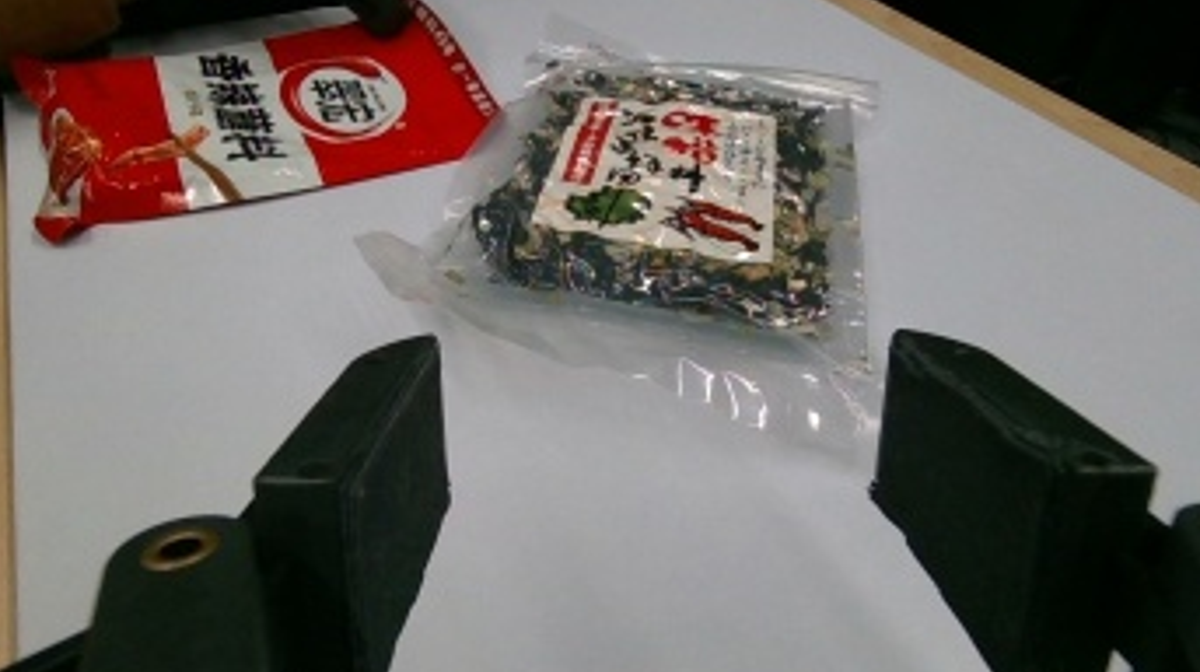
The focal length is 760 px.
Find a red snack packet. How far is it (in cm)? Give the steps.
Pixel: (330, 106)
Edges: (45, 150), (480, 81)
Size in the image = √((480 - 45)² + (150 - 81)²) = 440 px
True size ≈ 21.1 cm
Distance = focal length · true size / size in the image = 760 · 21.1 / 440 = 36.4 cm
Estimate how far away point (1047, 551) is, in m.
0.070
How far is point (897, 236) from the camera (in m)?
0.343
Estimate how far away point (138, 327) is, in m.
0.287
